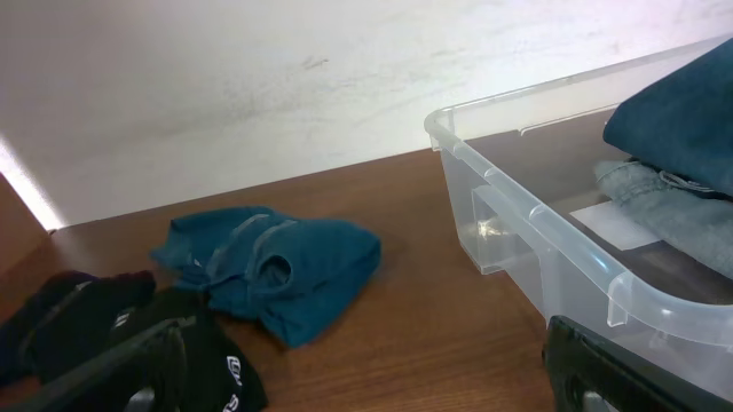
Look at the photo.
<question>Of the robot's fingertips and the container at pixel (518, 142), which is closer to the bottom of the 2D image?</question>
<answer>the robot's fingertips</answer>
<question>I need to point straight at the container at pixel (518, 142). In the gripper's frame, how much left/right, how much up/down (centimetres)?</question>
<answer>right by 14.9 / down by 3.2</answer>
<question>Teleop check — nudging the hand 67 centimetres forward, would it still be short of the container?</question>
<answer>no</answer>
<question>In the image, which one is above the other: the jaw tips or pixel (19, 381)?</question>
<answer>the jaw tips</answer>
